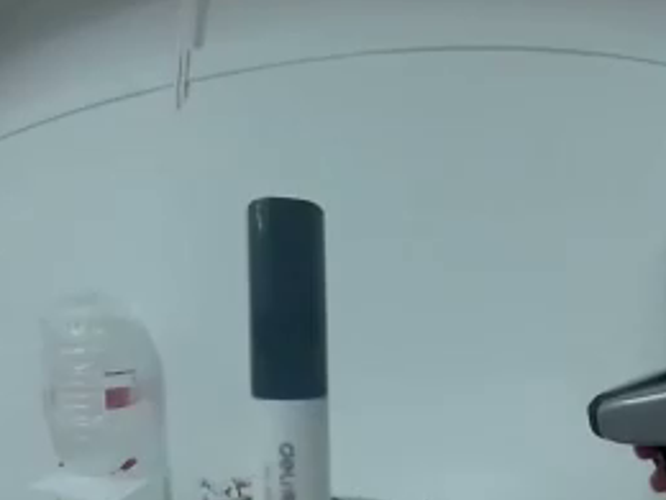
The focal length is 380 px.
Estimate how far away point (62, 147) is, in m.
1.325
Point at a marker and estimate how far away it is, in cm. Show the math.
Pixel: (283, 226)
Opposite edges: (253, 498), (328, 496)
Size in the image = √((328 - 253)² + (498 - 496)²) = 75 px
Real size ≈ 1.6 cm
Distance = focal length · real size / size in the image = 380 · 1.6 / 75 = 8.1 cm
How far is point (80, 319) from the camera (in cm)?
95.3
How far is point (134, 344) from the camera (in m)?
1.081
